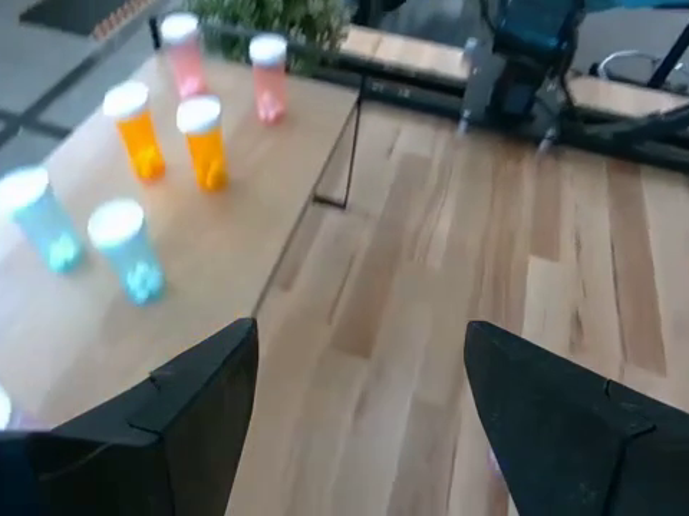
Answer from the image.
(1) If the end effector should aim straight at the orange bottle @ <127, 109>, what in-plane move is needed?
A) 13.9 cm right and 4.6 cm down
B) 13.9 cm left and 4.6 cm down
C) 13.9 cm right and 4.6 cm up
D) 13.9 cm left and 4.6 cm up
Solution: D
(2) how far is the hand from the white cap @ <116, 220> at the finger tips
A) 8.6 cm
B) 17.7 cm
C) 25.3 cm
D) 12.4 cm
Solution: B
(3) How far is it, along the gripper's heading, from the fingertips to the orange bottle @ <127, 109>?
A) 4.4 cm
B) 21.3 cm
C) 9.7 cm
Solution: B
